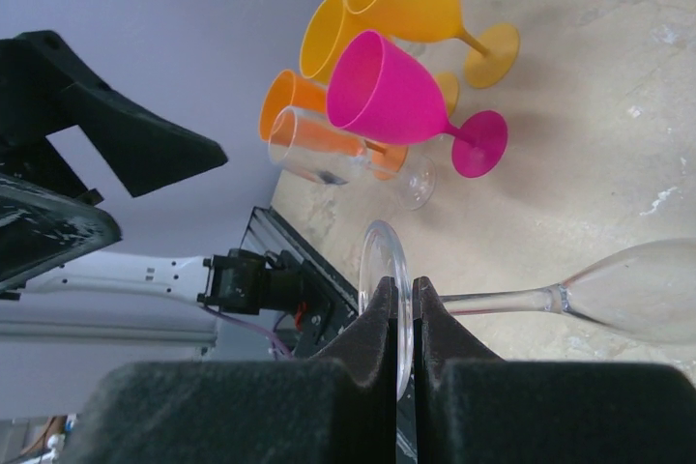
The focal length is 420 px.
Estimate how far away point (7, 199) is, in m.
0.16
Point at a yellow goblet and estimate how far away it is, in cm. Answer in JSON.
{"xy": [416, 19], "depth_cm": 37.0}
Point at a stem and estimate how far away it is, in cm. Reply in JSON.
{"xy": [467, 38], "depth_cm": 43.2}
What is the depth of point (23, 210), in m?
0.16
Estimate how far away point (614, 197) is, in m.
0.34
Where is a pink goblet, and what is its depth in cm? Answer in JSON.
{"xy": [384, 97], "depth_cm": 32.5}
